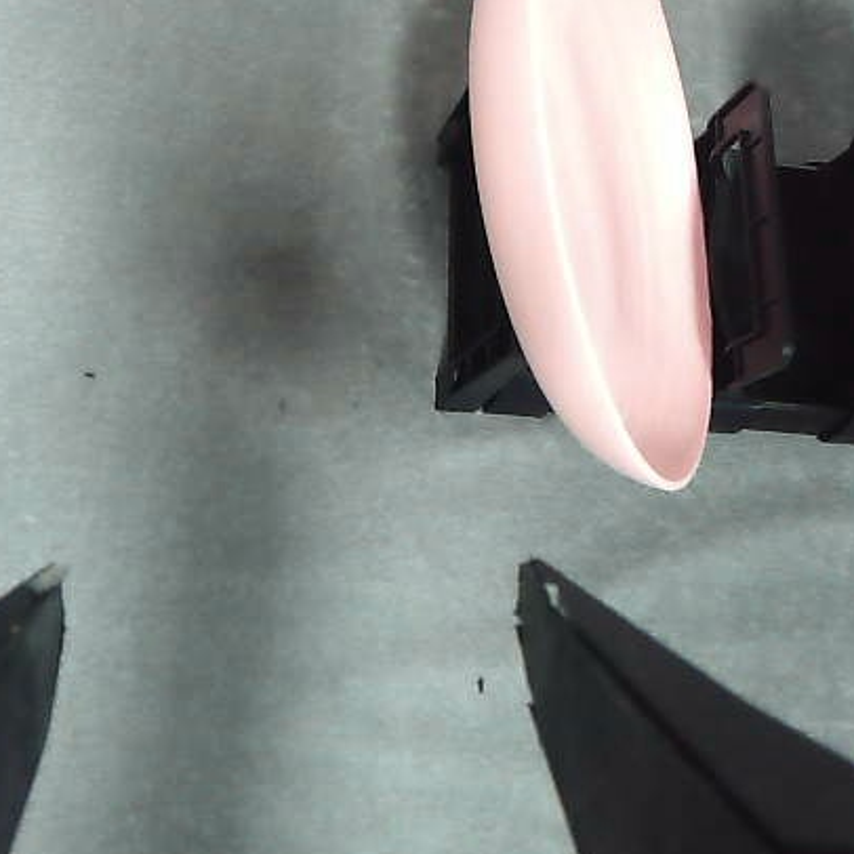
Prompt: Horizontally speaking, is the pink plate at 583,141 right of the tool tip? (Y/N)
Response: Y

Prompt: Would a 50 centimetres advance of the TCP along its approach vector fall short of the pink plate at 583,141? (Y/N)
Response: N

Prompt: wrist camera vertical offset from the gripper axis to the pink plate at 583,141
Response: up 2.3 centimetres

